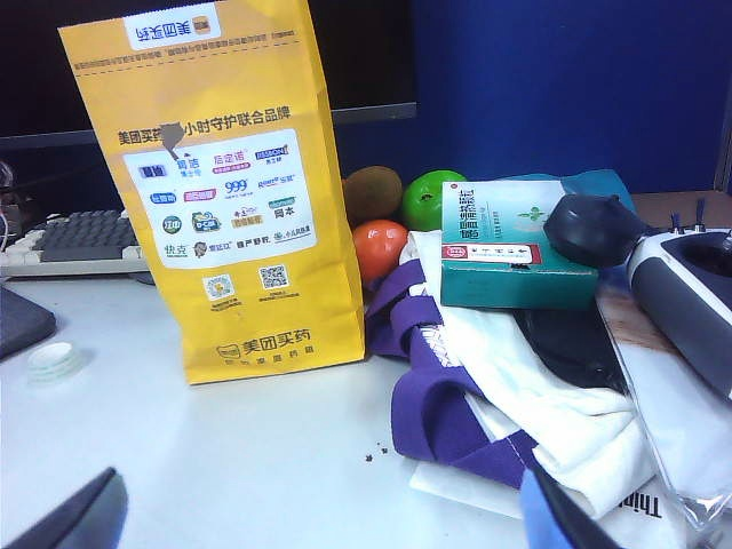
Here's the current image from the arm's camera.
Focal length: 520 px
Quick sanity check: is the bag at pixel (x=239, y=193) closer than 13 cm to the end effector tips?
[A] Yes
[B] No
[B]
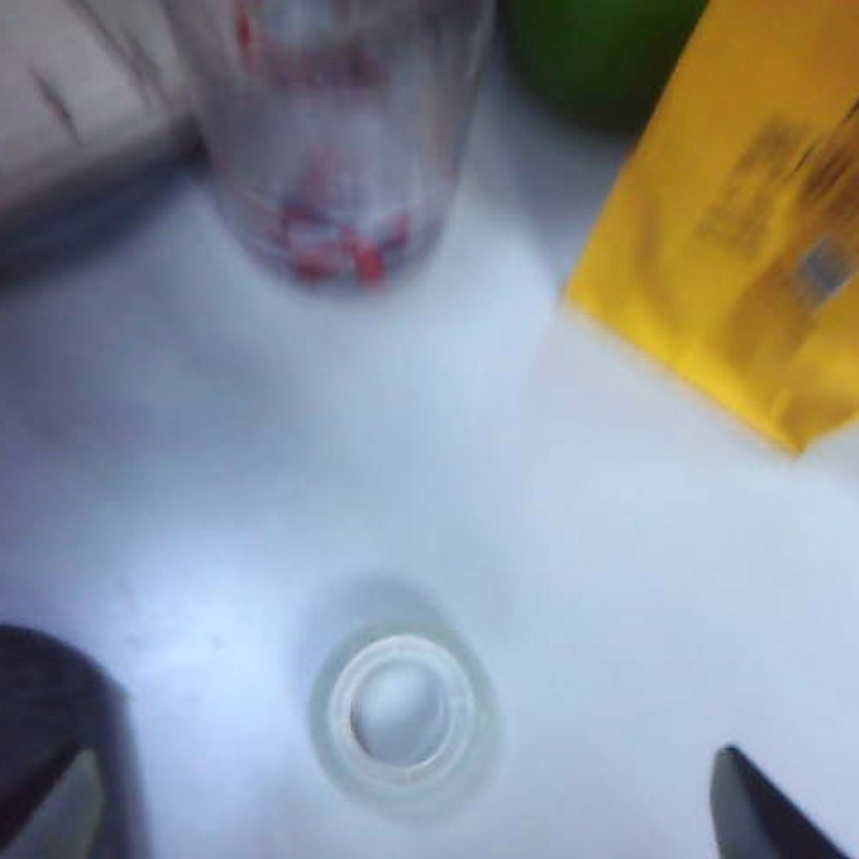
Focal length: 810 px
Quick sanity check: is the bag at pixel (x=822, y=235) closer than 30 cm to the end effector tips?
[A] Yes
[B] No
[A]
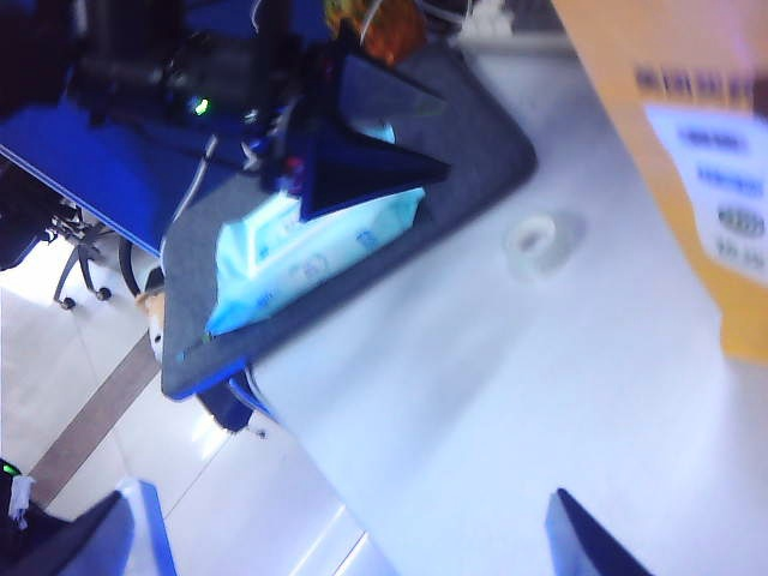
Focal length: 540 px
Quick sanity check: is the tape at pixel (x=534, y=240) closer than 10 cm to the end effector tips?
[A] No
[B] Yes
[A]
